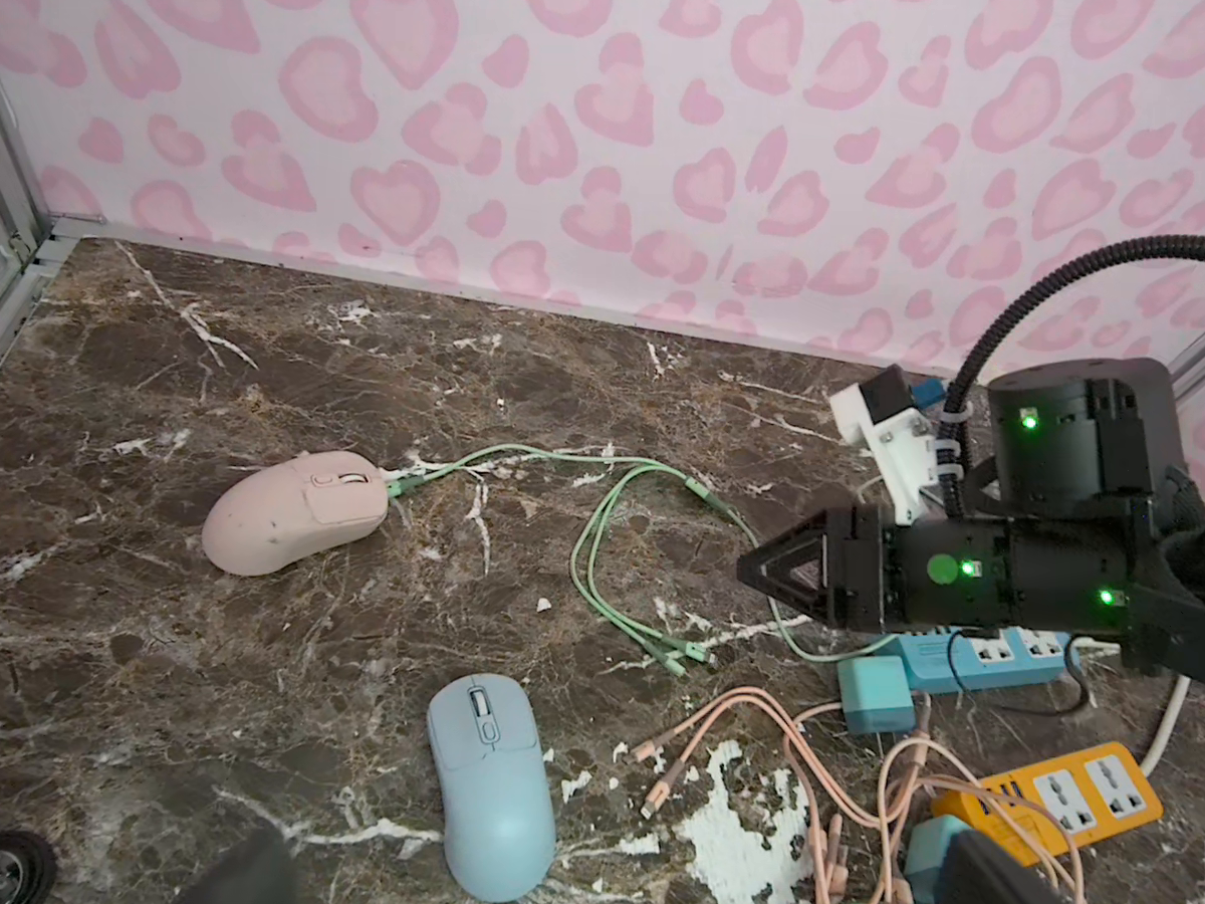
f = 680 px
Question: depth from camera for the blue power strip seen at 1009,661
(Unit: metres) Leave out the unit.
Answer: 0.498

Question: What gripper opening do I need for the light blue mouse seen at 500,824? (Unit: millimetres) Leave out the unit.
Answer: 54

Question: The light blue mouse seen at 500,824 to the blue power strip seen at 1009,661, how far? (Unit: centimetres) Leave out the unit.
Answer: 38.4

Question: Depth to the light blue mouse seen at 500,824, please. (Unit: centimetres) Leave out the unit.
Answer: 34.4

